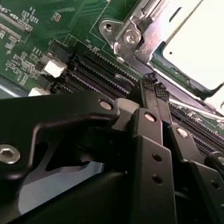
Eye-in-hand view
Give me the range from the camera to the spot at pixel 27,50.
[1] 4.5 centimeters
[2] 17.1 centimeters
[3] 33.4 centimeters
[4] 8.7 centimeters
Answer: 2
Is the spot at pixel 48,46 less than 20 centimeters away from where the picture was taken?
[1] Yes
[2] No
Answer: 1
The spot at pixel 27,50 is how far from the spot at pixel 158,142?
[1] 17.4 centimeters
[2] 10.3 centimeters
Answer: 2
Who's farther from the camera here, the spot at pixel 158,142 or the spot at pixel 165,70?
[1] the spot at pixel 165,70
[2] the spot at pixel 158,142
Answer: 1
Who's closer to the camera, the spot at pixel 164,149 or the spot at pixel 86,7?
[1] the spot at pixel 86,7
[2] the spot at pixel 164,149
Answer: 2
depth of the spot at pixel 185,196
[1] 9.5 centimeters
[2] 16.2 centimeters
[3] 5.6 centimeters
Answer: 1
